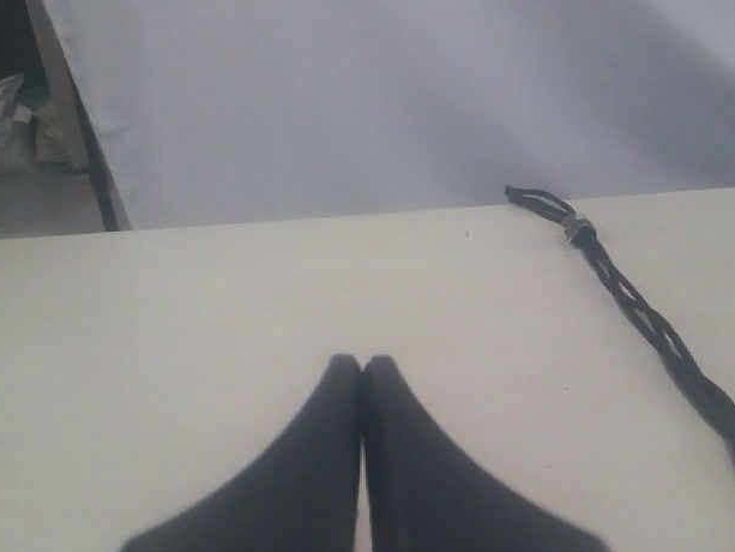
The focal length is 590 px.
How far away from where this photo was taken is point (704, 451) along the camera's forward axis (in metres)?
0.382

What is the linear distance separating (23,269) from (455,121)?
57.0 cm

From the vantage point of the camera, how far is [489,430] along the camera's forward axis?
0.399m

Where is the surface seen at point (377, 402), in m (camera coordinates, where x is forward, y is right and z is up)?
(0.095, 0.002, -0.020)

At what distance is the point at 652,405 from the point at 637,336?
0.291ft

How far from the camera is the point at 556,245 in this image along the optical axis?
651 mm

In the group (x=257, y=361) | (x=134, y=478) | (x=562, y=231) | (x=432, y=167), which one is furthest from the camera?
(x=432, y=167)

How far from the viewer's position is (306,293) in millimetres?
569

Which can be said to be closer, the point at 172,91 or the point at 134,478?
the point at 134,478

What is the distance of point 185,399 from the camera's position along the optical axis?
435mm

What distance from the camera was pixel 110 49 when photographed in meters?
0.768

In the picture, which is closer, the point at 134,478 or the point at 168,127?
the point at 134,478

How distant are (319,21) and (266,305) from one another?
0.416 metres

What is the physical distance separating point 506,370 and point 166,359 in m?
0.270

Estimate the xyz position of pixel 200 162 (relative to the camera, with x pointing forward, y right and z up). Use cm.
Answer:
(83.8, -23.8, 16.2)

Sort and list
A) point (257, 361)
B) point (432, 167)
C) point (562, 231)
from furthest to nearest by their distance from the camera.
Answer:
point (432, 167), point (562, 231), point (257, 361)

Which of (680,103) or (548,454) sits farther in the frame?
(680,103)

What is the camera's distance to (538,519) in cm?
6.3

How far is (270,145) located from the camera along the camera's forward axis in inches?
32.62

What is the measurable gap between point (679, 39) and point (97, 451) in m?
0.871

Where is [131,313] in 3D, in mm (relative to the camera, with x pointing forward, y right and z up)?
(542, -215, -34)

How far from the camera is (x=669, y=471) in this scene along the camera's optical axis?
1.209 feet

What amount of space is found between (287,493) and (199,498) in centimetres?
31.8
